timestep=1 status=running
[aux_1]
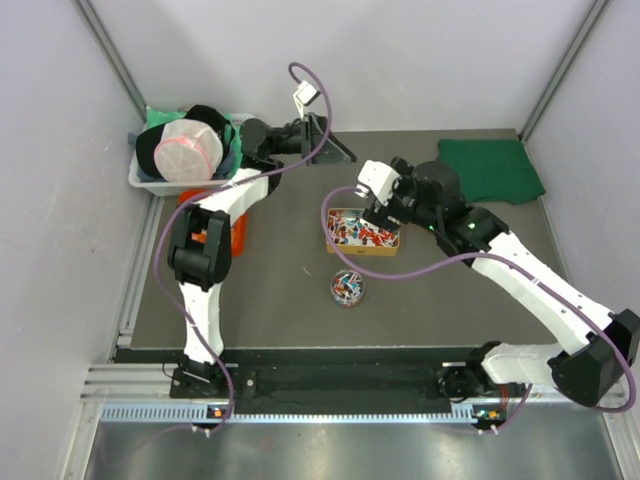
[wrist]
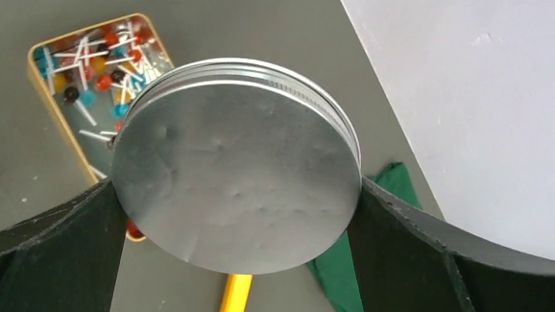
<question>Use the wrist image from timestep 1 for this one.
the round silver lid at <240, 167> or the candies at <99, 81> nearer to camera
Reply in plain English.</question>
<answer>It's the round silver lid.</answer>
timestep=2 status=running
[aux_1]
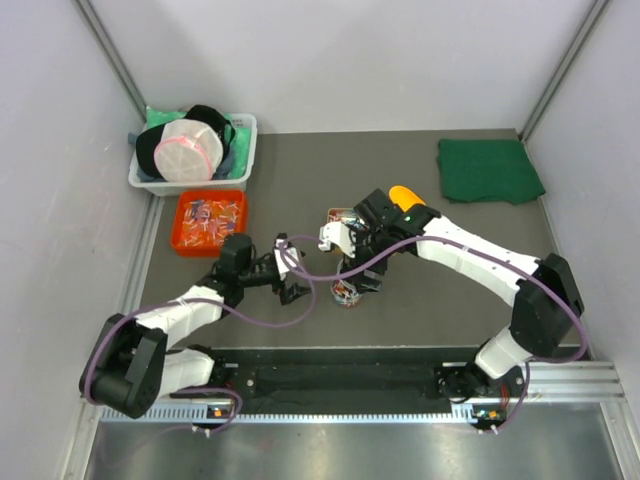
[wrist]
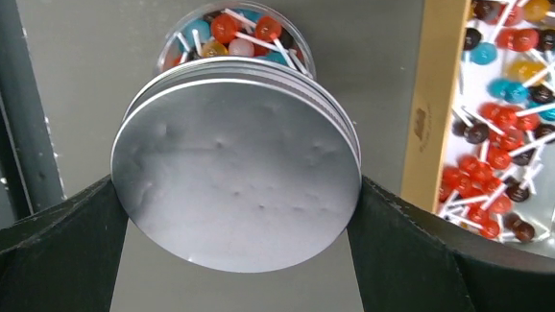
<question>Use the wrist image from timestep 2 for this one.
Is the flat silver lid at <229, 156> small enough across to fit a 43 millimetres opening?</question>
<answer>Nope</answer>
